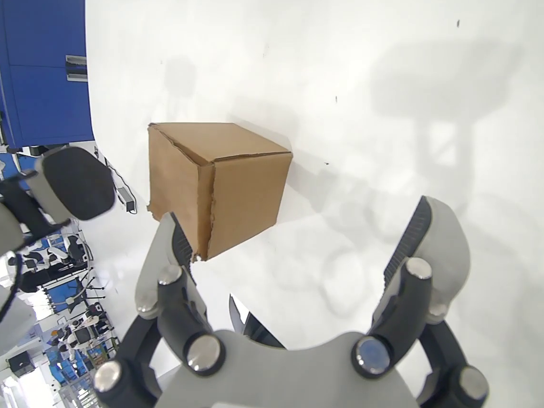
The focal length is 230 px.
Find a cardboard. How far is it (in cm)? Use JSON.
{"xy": [222, 177], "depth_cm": 13.9}
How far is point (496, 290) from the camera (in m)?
0.13
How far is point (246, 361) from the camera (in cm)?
5.3
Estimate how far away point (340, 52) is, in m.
0.15
